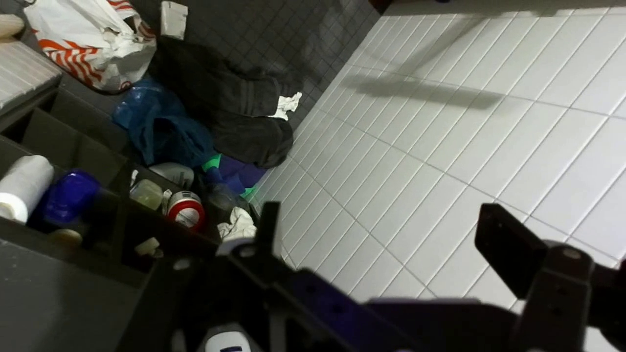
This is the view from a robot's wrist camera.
breadth of the plastic bag @ (x=170, y=138) - 12.8 inches.
